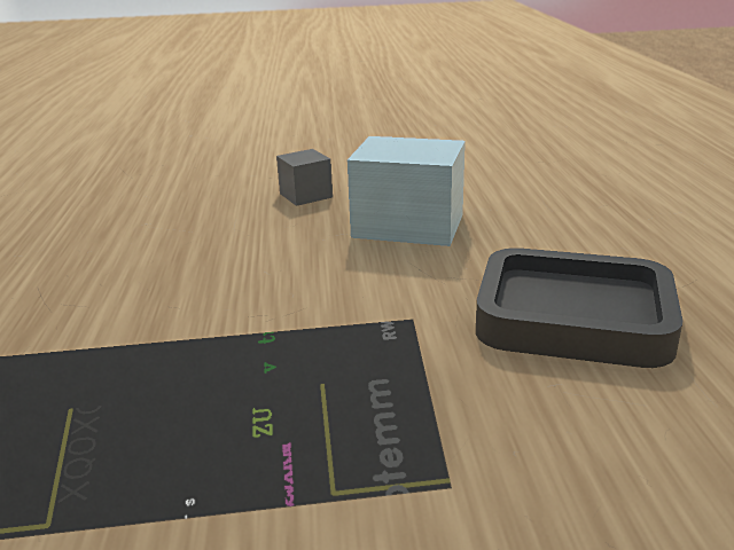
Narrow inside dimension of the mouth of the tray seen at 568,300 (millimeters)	53 millimeters
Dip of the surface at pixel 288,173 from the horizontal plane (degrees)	90 degrees
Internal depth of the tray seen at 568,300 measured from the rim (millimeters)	8 millimeters
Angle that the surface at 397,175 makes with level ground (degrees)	90 degrees
